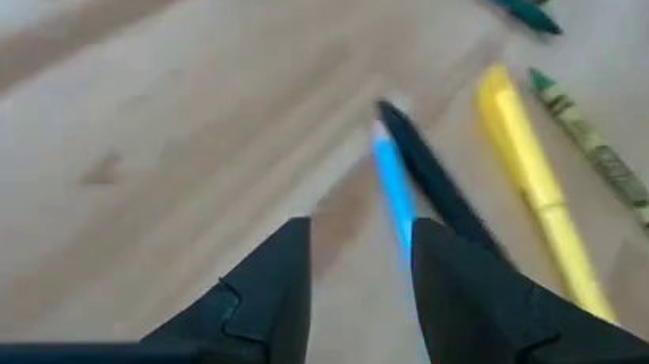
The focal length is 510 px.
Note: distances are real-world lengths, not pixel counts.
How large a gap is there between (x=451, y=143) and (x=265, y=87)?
0.08m

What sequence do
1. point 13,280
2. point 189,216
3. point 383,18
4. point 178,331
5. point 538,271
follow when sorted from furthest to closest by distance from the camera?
point 383,18, point 538,271, point 189,216, point 13,280, point 178,331

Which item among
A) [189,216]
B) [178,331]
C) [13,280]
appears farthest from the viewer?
[189,216]

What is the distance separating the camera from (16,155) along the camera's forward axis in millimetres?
147

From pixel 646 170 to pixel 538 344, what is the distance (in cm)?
22.0

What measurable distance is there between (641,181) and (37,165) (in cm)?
24.5

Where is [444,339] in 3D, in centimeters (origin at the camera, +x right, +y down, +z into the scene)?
(1.9, 2.6, 8.5)

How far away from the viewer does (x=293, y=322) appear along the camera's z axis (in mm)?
79

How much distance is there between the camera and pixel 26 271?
13.5 centimetres

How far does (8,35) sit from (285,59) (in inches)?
3.69

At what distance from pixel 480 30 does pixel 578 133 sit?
2.58 inches

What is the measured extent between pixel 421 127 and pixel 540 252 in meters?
0.07

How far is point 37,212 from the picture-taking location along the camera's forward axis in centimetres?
14.2

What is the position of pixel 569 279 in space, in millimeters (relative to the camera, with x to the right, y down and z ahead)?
(89, 35, 189)

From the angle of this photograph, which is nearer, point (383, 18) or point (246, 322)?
point (246, 322)

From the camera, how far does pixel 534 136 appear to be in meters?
0.21

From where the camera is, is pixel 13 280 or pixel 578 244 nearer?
pixel 13 280

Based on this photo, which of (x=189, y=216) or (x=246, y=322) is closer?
(x=246, y=322)

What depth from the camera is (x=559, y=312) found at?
6.7 centimetres

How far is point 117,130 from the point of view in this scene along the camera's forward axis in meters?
0.16

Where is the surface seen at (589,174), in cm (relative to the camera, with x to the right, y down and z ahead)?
(11.6, -0.3, 22.3)

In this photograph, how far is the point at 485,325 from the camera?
69 millimetres

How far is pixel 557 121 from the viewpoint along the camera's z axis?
0.763ft
